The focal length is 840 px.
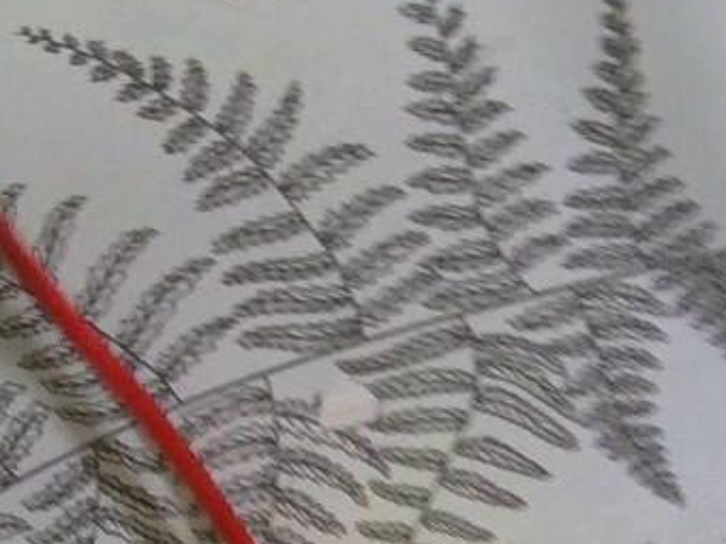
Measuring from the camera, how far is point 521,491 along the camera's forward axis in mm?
104

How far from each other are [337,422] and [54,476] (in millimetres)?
38

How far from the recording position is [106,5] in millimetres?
99

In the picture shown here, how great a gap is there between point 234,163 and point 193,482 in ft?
0.132

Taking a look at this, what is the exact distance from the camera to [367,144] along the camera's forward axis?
0.100 meters

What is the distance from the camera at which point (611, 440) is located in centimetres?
10.3

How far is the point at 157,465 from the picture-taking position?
0.340 feet

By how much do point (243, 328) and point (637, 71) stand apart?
5.4cm

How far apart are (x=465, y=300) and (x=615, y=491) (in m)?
0.030

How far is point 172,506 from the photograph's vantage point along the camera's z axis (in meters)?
0.104

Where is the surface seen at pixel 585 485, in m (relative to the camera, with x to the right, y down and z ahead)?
(0.027, 0.026, 0.104)

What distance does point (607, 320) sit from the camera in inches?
4.01

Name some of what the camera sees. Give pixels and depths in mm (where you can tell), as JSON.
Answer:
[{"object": "thin red cable", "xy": [63, 315]}, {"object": "fern-patterned white tablecloth", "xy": [600, 230], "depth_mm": 101}]

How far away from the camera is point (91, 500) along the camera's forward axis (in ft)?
0.342

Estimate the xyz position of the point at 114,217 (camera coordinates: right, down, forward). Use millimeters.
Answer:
(-31, -7, 101)
